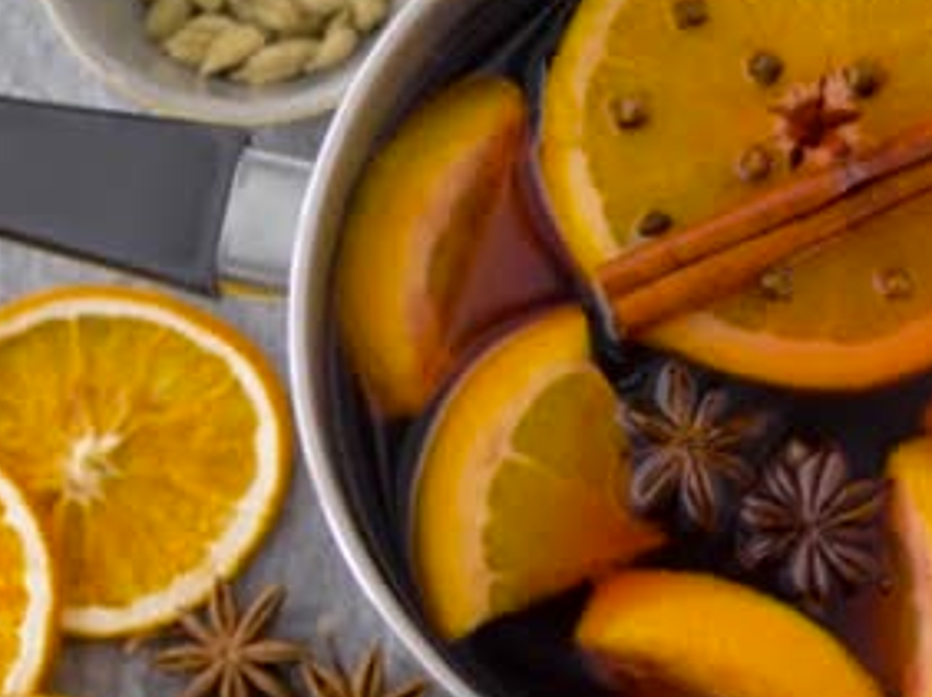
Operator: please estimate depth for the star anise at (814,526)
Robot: Its depth is about 58 cm.
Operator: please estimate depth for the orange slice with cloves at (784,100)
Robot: Its depth is about 58 cm.
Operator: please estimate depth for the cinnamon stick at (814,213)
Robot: Its depth is about 58 cm.
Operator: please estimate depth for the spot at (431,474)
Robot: Its depth is about 59 cm.
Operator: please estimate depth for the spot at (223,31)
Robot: Its depth is about 68 cm.
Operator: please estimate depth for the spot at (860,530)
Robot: Its depth is about 58 cm.
